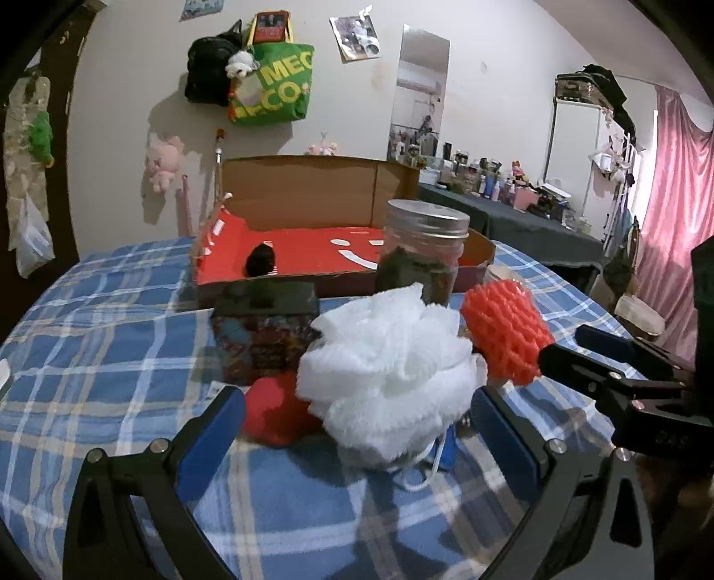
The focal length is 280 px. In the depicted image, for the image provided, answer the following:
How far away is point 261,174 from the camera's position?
40.8 centimetres

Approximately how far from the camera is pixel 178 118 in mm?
801

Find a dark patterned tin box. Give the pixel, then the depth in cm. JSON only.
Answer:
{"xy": [263, 330], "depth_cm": 15.7}

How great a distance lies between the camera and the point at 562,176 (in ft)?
4.591

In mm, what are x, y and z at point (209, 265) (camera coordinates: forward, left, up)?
(271, 166, 49)

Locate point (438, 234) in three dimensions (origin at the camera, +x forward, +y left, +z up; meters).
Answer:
(0.154, -0.048, 0.044)

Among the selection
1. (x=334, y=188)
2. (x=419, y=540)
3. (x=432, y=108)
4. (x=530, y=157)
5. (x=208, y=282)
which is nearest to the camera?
(x=419, y=540)

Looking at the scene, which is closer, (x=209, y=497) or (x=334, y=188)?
(x=209, y=497)

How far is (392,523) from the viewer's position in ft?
0.372

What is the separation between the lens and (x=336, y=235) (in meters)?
0.470

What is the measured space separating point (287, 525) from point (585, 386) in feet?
0.542

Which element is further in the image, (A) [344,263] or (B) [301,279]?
(A) [344,263]

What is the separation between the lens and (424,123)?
1.179 m

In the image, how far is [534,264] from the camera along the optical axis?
480 millimetres

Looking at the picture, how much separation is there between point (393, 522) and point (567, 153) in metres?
2.267

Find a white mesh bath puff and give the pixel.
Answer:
(388, 370)

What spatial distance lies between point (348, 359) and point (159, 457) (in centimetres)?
8.4

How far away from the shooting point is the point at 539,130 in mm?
1342

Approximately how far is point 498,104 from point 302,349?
1889 mm
